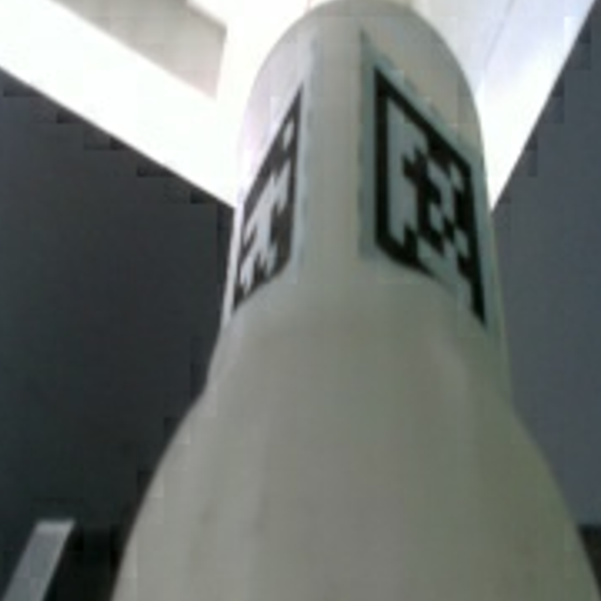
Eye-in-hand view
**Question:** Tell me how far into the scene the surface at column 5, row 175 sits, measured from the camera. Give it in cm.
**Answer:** Roughly 22.5 centimetres.

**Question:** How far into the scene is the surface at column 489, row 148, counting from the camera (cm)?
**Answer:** Maybe 16.5 centimetres.

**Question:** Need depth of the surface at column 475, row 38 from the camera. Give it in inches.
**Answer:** I'd estimate 6.0 inches.

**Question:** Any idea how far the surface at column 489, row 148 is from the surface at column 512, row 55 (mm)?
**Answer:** I get 19 millimetres.

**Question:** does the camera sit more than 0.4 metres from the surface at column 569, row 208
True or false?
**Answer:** False.

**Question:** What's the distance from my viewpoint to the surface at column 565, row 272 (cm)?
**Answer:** It's 22.6 centimetres away.

